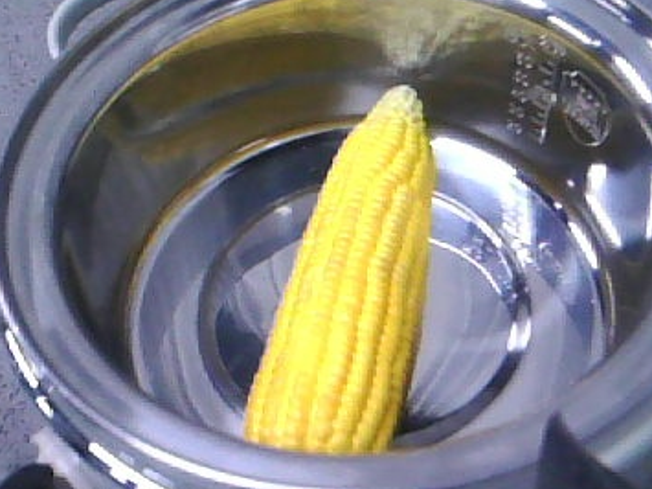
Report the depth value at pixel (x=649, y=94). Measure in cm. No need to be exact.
30

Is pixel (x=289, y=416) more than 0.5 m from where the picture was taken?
no

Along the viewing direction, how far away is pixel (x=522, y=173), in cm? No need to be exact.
36

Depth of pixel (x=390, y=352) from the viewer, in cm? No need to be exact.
30

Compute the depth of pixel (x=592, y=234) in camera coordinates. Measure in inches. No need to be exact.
13

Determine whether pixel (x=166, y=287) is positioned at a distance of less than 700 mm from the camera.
yes

